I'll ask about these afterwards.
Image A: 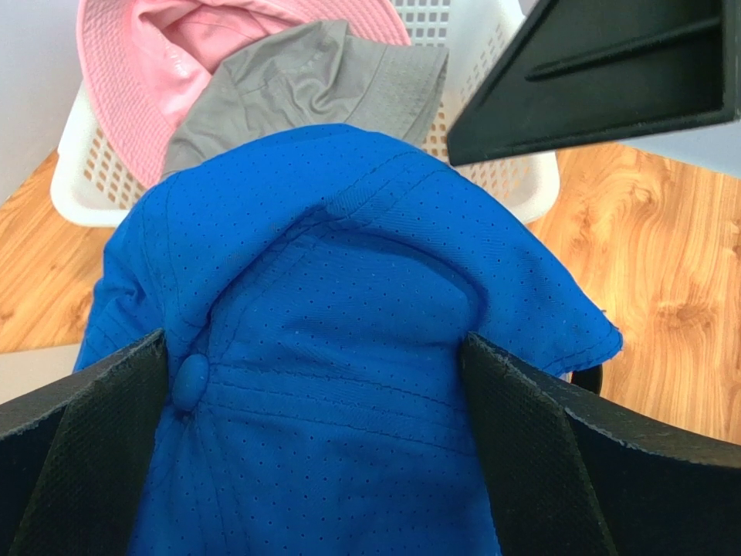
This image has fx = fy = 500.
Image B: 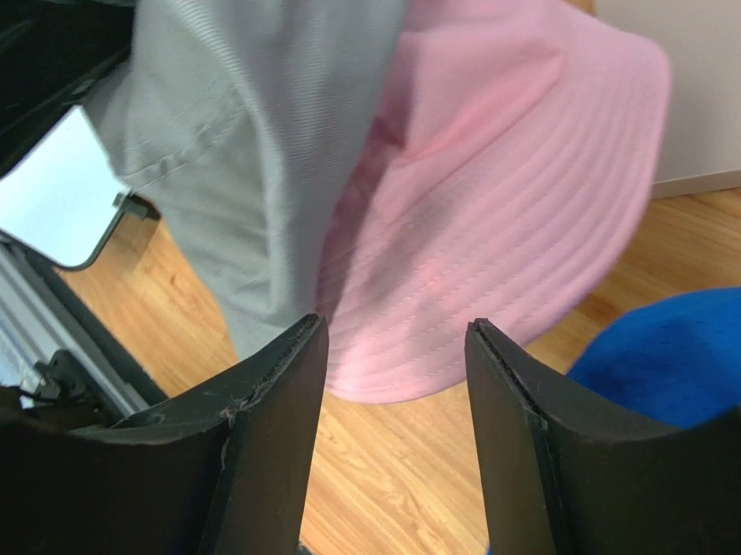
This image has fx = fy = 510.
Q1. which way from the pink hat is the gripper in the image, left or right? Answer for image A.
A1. Right

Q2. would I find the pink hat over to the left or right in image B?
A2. Right

